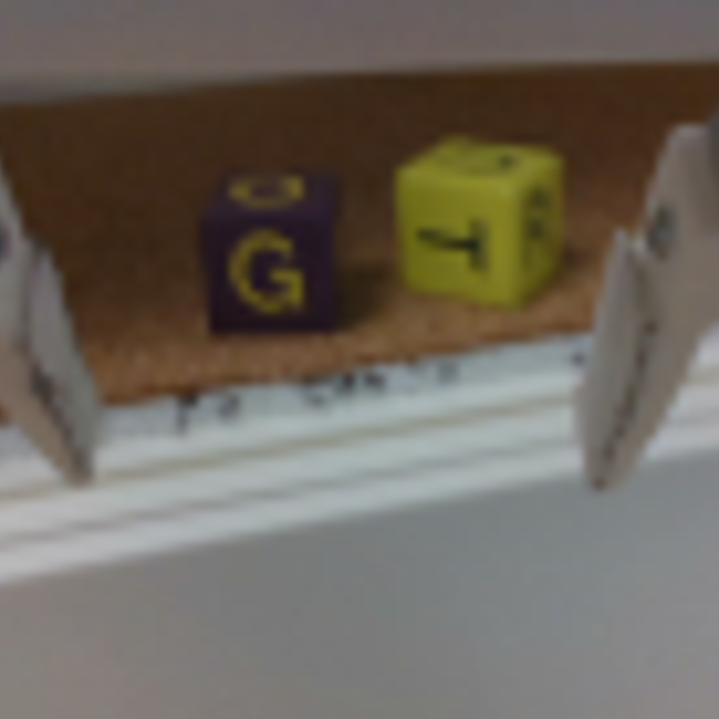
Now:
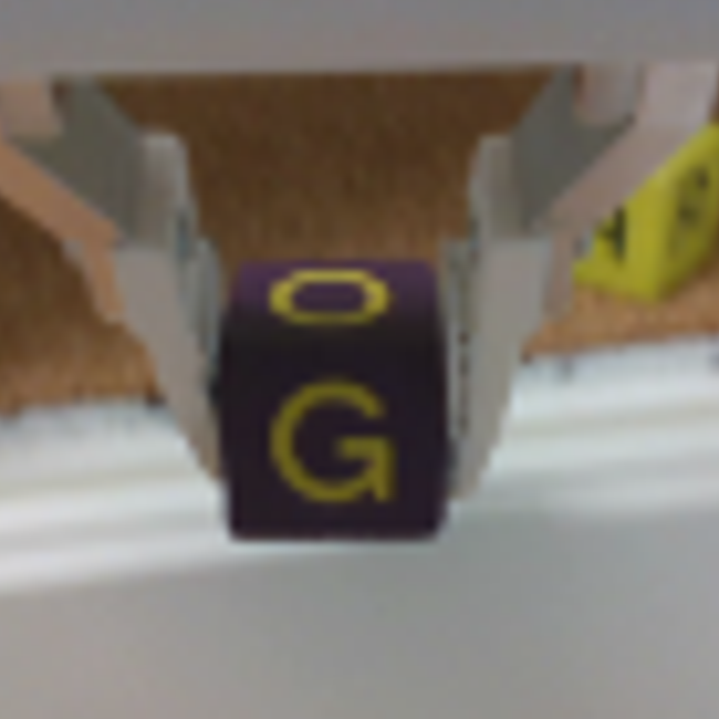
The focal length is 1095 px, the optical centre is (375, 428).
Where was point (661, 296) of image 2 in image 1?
[521, 304]
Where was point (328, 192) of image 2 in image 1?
hidden
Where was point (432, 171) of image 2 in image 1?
hidden
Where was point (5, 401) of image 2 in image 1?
out of view
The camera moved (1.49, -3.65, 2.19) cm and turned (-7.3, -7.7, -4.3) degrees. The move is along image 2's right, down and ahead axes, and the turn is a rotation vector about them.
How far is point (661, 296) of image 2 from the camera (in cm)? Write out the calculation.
In image 1: (521, 304)
Lens distortion: small
Without the rotation = (521, 304) rotated by (7.3, 7.7, 4.3) degrees = (695, 172)
Disparity in y = 172 - 296 = -124 px
Pixels from centre = 172 - 428 = -256 px
Depth = (focal length * move down - pixels from centre * move ahead) / disparity = (1095 * (-3.65) - (-256) * 2.19) / (-124) = (-3996.75 - (-560.64)) / (-124) = -3436.11 / (-124) = 27.7 cm
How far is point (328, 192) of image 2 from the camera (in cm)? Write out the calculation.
In image 1: hidden, so can't triangulate
Depth ~ 32.4 cm
